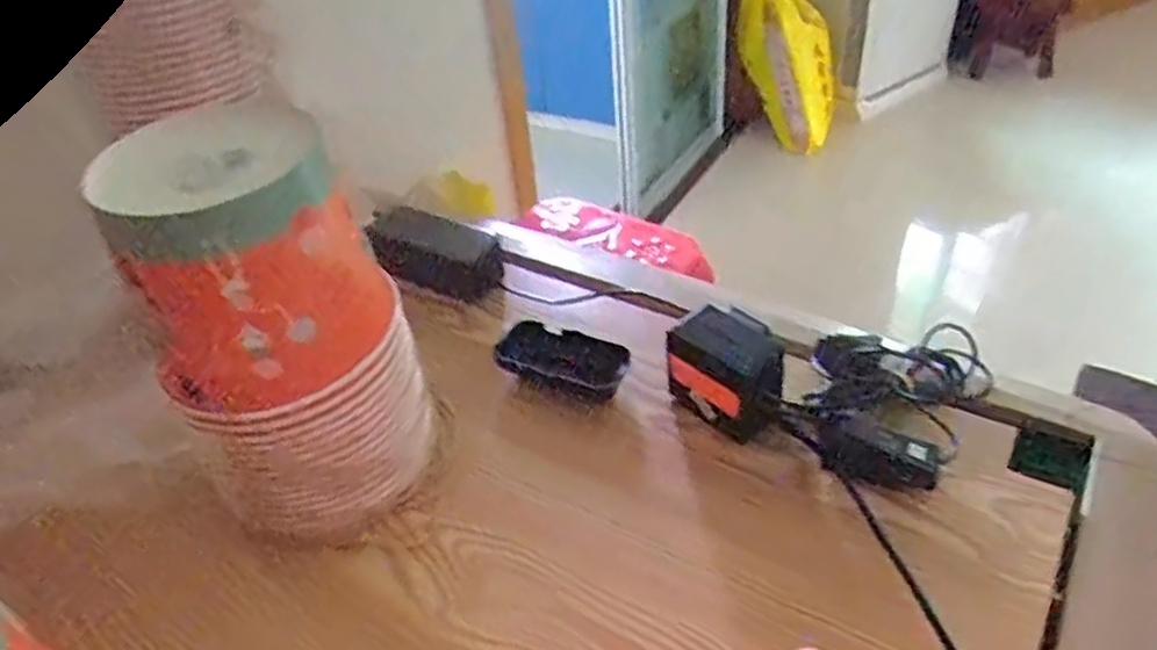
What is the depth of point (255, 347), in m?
0.463
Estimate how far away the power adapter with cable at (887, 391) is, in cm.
60.2
